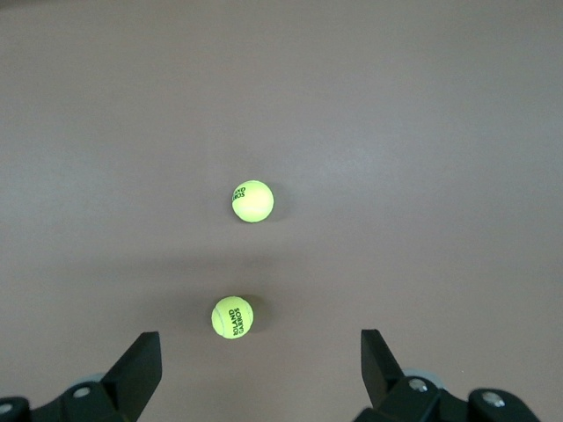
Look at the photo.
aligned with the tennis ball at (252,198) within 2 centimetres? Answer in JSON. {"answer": false}
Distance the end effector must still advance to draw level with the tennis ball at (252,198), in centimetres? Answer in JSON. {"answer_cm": 37.5}
